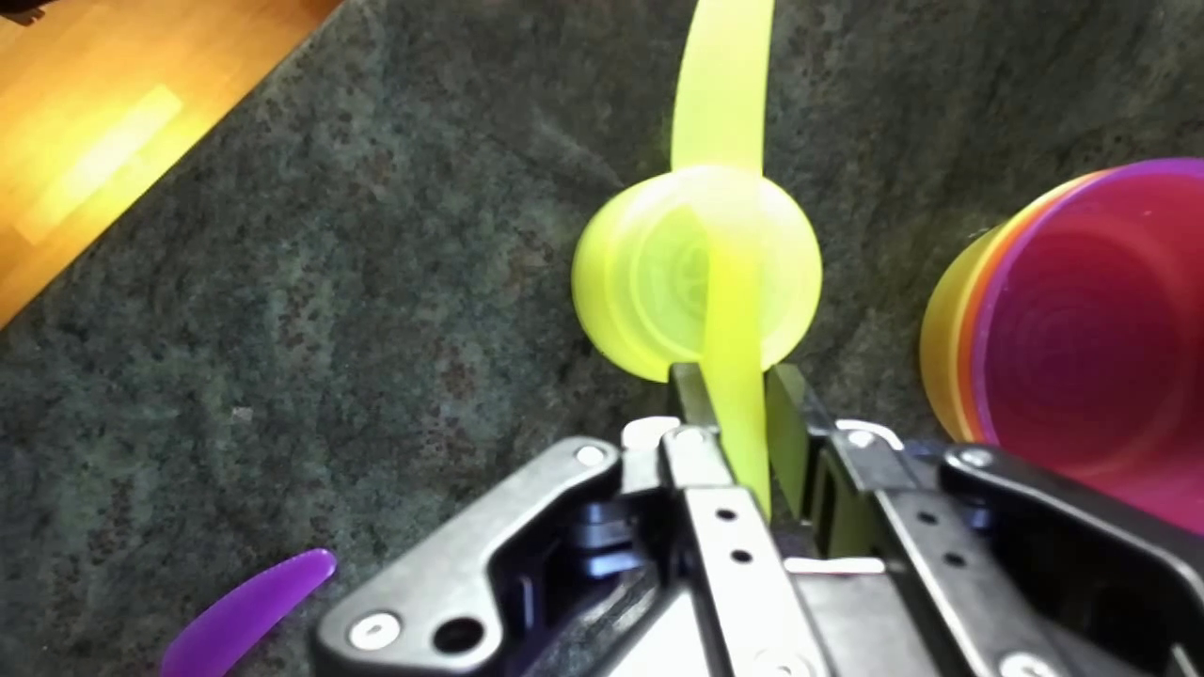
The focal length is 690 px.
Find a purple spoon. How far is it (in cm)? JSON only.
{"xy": [236, 621], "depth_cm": 25.8}
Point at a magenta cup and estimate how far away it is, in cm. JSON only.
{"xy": [1088, 332], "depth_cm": 25.2}
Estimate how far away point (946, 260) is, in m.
0.263
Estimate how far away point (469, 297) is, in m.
0.256
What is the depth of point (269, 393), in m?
0.255
